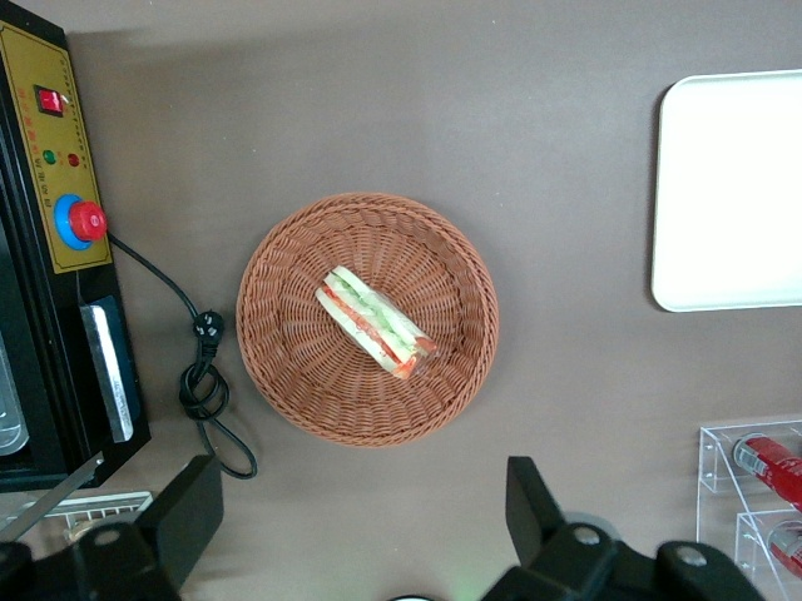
The left/right displacement of the round reddish-brown basket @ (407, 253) relative to the tool tip is 0.7 inches to the right.
Per the wrist feed, pointing the jaws at the round reddish-brown basket needs a move up.
Measured along the approach axis, the fingertips are short of the round reddish-brown basket by 16.3 inches.
